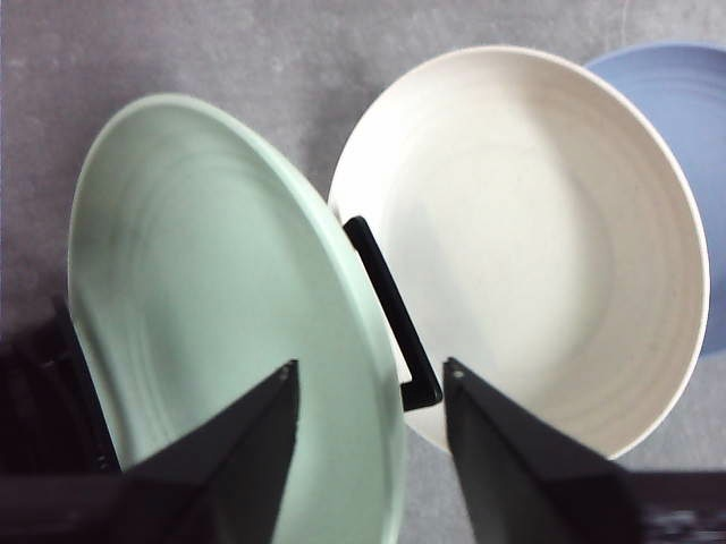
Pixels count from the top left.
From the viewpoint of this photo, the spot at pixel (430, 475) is 32 cm away.
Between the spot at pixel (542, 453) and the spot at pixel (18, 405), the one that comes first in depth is the spot at pixel (542, 453).
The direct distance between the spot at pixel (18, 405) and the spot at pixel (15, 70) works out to 20 cm.
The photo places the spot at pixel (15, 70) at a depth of 31 cm.
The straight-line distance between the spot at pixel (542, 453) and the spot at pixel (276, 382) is 6 cm.
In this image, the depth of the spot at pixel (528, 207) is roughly 24 cm.
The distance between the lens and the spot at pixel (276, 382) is 12 cm.
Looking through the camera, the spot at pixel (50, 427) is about 24 cm away.
